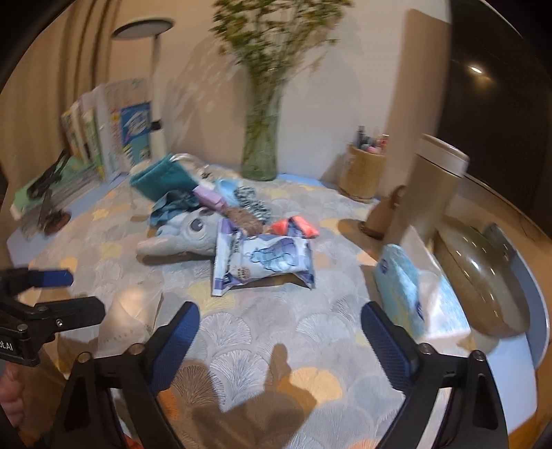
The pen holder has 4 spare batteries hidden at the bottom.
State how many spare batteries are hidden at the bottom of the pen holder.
There are 4 spare batteries hidden at the bottom of the pen holder.
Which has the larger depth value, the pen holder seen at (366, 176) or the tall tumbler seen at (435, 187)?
the pen holder
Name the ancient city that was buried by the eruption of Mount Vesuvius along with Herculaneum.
Pompeii
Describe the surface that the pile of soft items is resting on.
The items are on a table with a pale, leaf-patterned covering.
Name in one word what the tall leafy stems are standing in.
Vase
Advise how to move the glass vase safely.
Grip it firmly and keep it upright.
